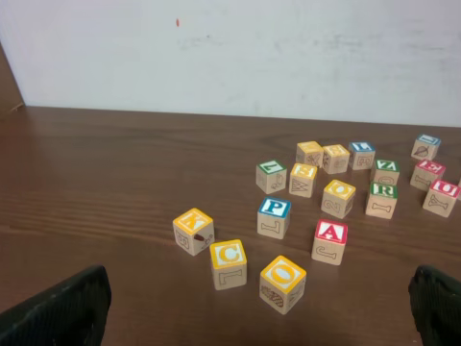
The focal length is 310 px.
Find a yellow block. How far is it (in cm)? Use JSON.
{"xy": [192, 221], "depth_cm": 31.5}
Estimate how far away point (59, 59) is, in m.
0.602
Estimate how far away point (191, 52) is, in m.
0.571
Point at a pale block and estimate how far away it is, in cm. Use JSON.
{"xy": [229, 256], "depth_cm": 27.9}
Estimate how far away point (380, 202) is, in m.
0.361
